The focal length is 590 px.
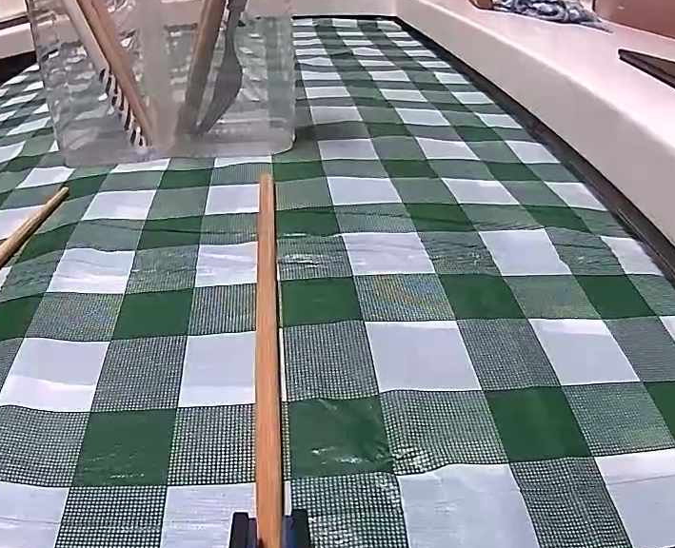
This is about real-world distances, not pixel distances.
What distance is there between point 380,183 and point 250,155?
0.08m

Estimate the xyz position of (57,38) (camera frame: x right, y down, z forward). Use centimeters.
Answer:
(-14.9, -14.0, 28.4)

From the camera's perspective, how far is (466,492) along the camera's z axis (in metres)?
0.13

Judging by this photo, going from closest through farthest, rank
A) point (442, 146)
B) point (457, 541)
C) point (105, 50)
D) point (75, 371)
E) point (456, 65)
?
point (457, 541), point (75, 371), point (105, 50), point (442, 146), point (456, 65)

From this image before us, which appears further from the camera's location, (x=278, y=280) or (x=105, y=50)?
(x=105, y=50)

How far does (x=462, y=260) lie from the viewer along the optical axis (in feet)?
0.74

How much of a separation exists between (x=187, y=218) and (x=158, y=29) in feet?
0.38

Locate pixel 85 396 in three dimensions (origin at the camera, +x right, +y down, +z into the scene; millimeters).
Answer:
(-75, 35, 159)

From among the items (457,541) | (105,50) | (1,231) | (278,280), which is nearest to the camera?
(457,541)

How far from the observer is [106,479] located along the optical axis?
0.441ft

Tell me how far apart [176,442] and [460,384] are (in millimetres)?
82

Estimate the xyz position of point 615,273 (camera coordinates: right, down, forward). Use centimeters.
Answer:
(11.5, -0.5, 22.4)

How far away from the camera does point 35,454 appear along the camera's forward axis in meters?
0.14

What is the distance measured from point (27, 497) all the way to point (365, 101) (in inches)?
13.84

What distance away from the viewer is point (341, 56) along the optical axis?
1.821 ft

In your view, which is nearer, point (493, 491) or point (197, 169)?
point (493, 491)

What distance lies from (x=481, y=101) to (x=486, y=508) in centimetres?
36.5

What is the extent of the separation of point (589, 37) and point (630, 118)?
0.30 meters

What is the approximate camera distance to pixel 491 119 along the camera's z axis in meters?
0.39

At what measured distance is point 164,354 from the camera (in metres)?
0.18

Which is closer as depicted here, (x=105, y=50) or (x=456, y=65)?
(x=105, y=50)

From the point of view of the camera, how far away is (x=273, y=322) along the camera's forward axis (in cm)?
18.5

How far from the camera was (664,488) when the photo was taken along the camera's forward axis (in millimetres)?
134
